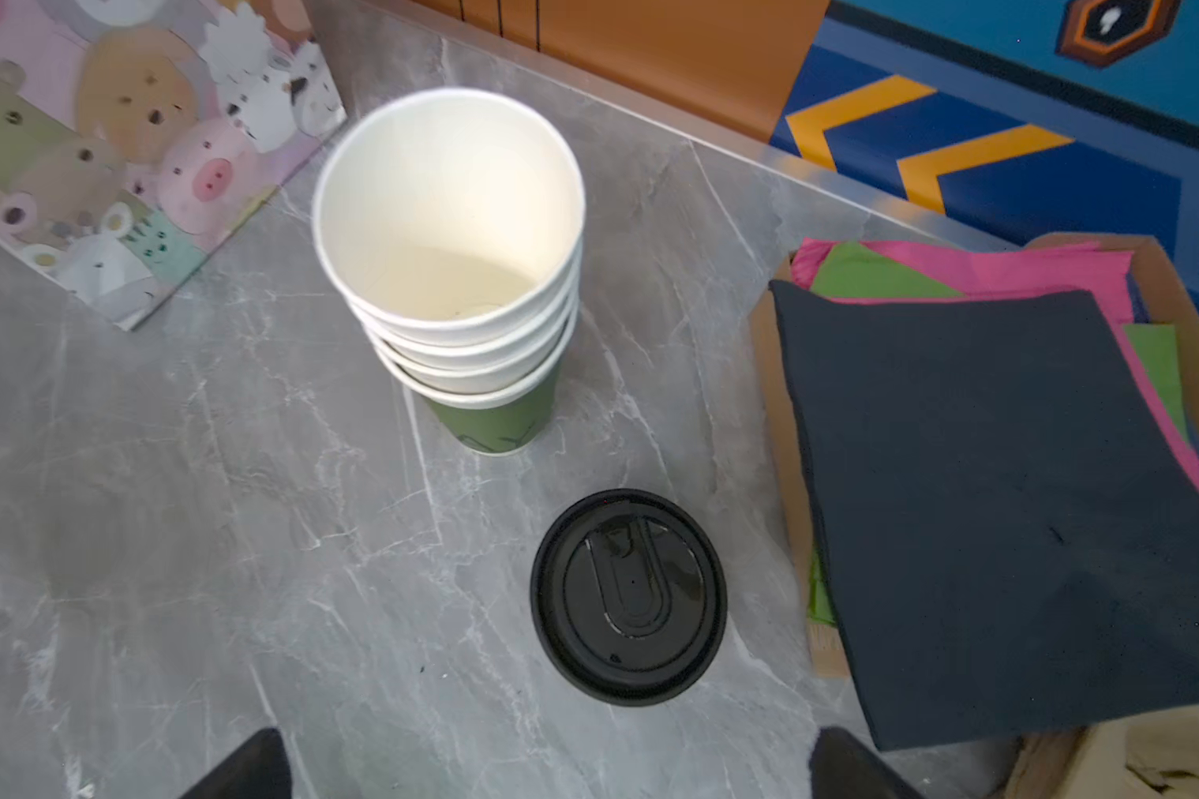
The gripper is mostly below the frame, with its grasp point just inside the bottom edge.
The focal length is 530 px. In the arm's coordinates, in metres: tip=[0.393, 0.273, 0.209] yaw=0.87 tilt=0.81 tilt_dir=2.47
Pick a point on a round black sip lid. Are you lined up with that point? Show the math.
Round black sip lid: pixel (626, 583)
Going straight down, the gripper lands at: (552, 688)
Gap right in the image: about 0.033 m
Gap up in the image: about 0.043 m
Image right, in the arm's axes = (cos(yaw), sin(yaw)) = (cos(0.87), sin(0.87)) = (0.645, 0.764)
Image up, in the arm's axes = (-sin(yaw), cos(yaw)) = (-0.764, 0.645)
Move = gap right * image right + gap up * image up = 0.033 * (0.645, 0.764) + 0.043 * (-0.764, 0.645) = (-0.012, 0.053) m
New position = tip + move = (0.393, 0.273) + (-0.012, 0.053) = (0.381, 0.326) m
Length of the move = sqrt((-0.012)^2 + 0.053^2) = 0.054 m
Lined up (within 0.02 m)? 0.054 >= 0.02, so no
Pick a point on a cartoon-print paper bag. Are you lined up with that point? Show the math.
Cartoon-print paper bag: pixel (105, 122)
Going straight down, the gripper lands at: (552, 688)
Gap right in the image: about -0.225 m
Gap up in the image: about 0.254 m
Image right, in the arm's axes = (cos(yaw), sin(yaw)) = (cos(0.87), sin(0.87)) = (0.645, 0.764)
Image up, in the arm's axes = (-sin(yaw), cos(yaw)) = (-0.764, 0.645)
Move = gap right * image right + gap up * image up = -0.225 * (0.645, 0.764) + 0.254 * (-0.764, 0.645) = (-0.339, -0.008) m
New position = tip + move = (0.393, 0.273) + (-0.339, -0.008) = (0.054, 0.265) m
Length of the move = sqrt((-0.339)^2 + (-0.008)^2) = 0.339 m
Lined up (within 0.02 m)? 0.339 >= 0.02, so no
